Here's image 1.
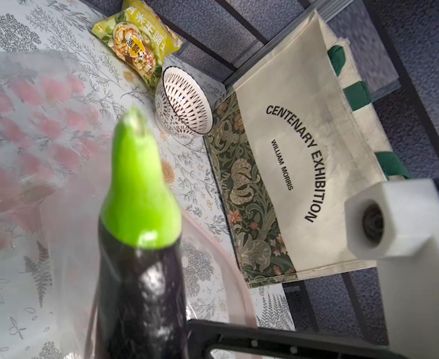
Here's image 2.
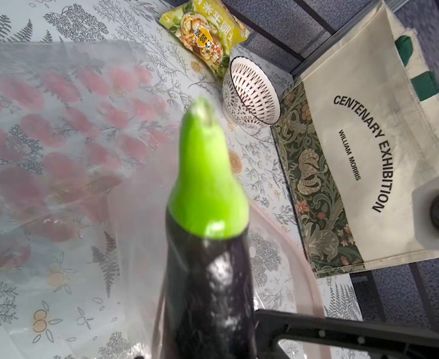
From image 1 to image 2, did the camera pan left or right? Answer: left
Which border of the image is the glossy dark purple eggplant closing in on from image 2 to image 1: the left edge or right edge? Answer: left edge
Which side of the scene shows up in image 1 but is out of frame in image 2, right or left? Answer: right
